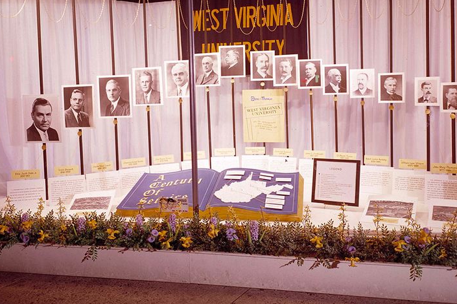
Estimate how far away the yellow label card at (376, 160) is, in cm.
325.6
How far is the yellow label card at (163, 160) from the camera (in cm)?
360.4
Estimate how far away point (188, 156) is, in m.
3.855
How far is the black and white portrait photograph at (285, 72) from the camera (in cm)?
369.0
